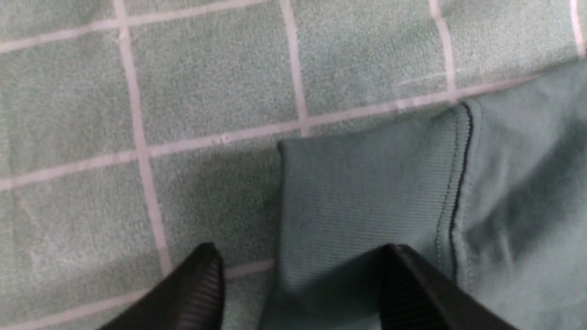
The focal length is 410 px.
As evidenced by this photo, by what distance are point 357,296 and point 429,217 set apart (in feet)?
0.096

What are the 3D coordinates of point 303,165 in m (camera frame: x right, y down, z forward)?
(0.002, -0.001, 0.110)

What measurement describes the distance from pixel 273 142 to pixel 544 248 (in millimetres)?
83

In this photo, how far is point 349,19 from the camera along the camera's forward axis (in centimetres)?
12.6

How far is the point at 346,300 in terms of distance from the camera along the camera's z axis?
11.2 centimetres

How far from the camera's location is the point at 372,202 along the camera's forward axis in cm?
11.0

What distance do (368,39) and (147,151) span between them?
0.073m

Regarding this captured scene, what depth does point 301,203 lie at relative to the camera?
0.108m

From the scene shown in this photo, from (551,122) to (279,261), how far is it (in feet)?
0.310

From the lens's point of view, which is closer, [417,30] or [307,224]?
[307,224]

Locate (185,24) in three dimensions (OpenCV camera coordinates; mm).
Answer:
(-32, -42, 120)

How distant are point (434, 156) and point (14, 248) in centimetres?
11.7

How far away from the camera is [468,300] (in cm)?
8.5

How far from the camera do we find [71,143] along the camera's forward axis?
11.5 cm

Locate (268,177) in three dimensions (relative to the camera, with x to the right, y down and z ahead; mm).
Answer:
(-8, 2, 120)

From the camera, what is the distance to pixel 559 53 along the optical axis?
134mm

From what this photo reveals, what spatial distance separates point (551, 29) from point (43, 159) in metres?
0.159

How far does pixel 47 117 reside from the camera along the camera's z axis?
115mm

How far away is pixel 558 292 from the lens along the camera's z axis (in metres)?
0.122
